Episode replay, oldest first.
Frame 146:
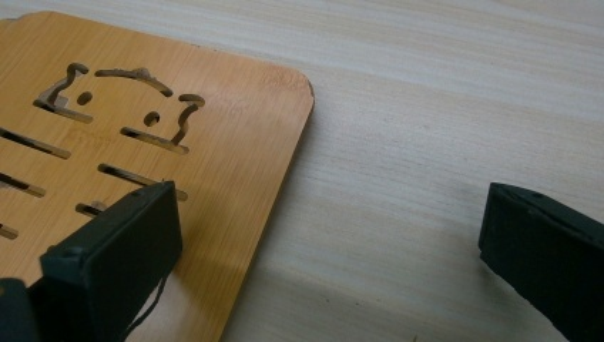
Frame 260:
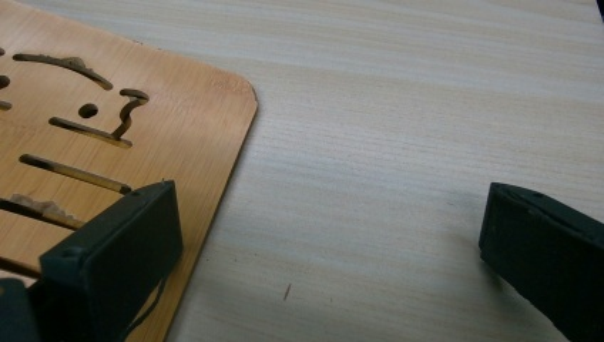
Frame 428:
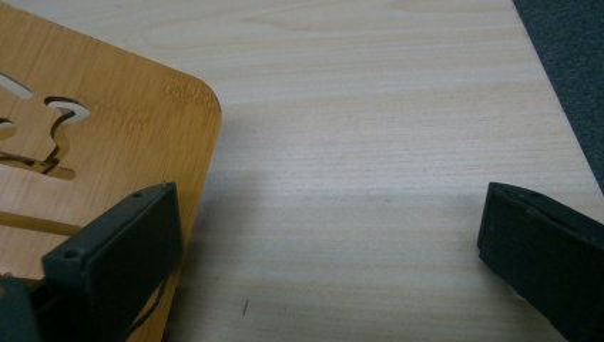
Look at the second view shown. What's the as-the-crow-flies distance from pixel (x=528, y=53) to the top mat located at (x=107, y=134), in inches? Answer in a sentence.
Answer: The straight-line distance between pixel (x=528, y=53) and the top mat located at (x=107, y=134) is 7.0 inches.
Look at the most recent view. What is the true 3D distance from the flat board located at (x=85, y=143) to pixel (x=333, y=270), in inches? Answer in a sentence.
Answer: Taking depth into account, the flat board located at (x=85, y=143) and pixel (x=333, y=270) are 3.3 inches apart.
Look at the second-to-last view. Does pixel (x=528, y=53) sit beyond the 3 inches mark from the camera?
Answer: yes
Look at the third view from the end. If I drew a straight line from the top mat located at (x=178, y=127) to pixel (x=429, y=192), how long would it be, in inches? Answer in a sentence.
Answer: distance from the top mat located at (x=178, y=127) to pixel (x=429, y=192) is roughly 3.7 inches
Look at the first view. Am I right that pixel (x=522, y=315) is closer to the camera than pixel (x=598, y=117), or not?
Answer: yes
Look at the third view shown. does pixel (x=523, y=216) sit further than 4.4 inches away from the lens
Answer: no
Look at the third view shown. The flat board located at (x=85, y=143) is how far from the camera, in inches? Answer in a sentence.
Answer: The flat board located at (x=85, y=143) has a depth from the camera of 3.3 inches.
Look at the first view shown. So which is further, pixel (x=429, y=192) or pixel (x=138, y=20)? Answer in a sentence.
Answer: Seen from the camera, of pixel (x=429, y=192) and pixel (x=138, y=20) the further one is pixel (x=138, y=20).
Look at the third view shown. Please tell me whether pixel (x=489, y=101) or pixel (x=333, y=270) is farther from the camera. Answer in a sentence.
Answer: Seen from the camera, of pixel (x=489, y=101) and pixel (x=333, y=270) the further one is pixel (x=489, y=101).
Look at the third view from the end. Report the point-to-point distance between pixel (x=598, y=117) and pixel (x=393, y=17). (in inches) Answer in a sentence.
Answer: In the real scene, pixel (x=598, y=117) and pixel (x=393, y=17) are separated by 3.4 inches, point to point.
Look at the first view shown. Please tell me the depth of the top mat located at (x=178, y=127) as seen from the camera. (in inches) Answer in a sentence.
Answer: Measured from the camera, the top mat located at (x=178, y=127) is 4.5 inches away.
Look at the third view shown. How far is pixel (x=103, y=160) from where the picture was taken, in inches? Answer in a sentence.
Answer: Looking through the camera, pixel (x=103, y=160) is about 3.4 inches away.
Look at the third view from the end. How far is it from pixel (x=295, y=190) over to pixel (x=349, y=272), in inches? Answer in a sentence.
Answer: Pixel (x=295, y=190) and pixel (x=349, y=272) sit about 1.3 inches from each other.
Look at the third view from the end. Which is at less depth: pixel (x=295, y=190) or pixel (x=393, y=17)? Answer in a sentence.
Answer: For pixel (x=295, y=190) versus pixel (x=393, y=17), closer to the camera is pixel (x=295, y=190).
